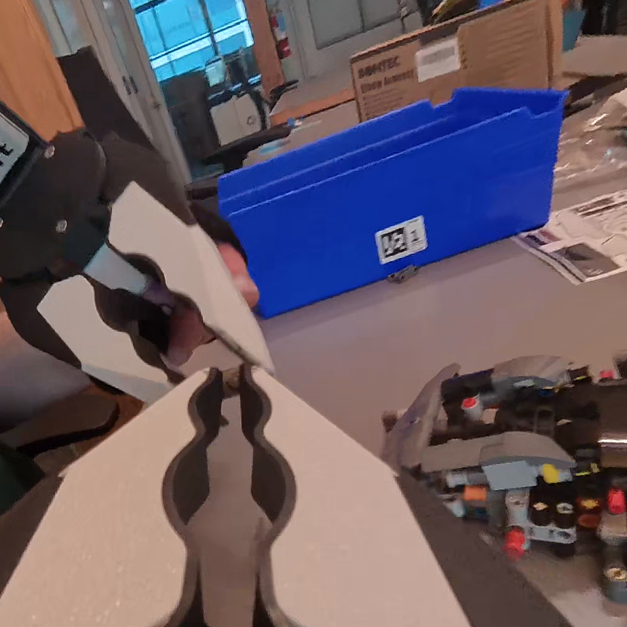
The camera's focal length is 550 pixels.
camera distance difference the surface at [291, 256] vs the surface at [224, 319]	308 mm
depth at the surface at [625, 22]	2869 mm
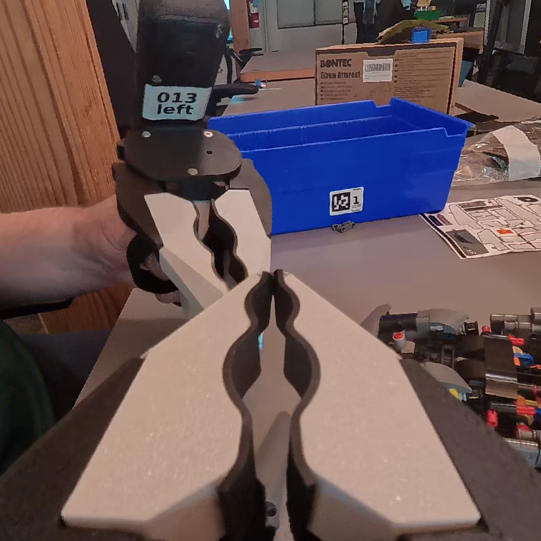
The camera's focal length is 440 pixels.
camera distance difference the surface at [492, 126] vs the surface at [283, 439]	502 mm
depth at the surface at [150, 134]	287 mm
